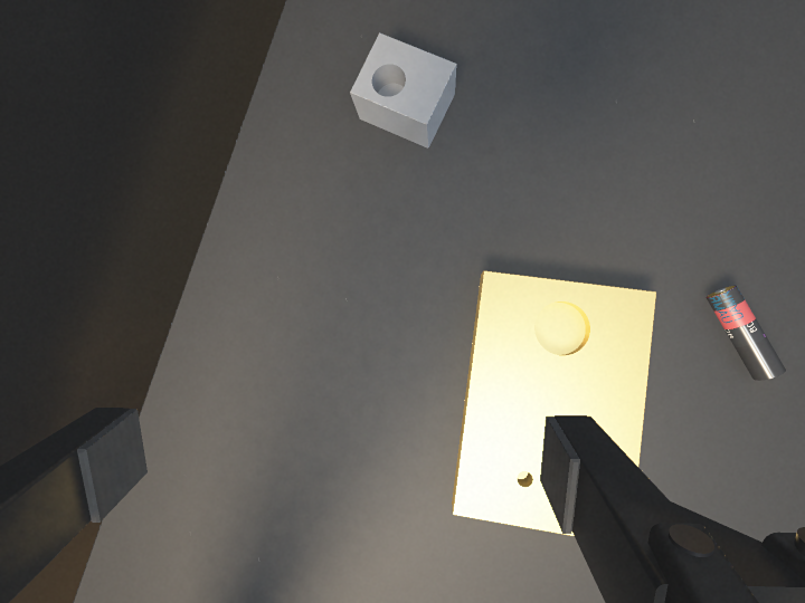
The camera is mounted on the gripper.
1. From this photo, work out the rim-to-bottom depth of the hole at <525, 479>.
1.9 centimeters
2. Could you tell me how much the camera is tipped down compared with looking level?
83 degrees
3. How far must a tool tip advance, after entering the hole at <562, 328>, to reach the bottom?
1.1 centimeters
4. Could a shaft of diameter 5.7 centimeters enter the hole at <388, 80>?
Nope
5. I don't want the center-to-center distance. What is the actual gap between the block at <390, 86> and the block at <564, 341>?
11.8 centimeters
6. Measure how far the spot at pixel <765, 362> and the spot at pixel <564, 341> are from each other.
14.1 centimeters
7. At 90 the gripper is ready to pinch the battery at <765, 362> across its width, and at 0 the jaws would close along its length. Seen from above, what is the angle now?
63 degrees
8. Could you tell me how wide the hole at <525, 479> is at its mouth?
1.2 centimeters
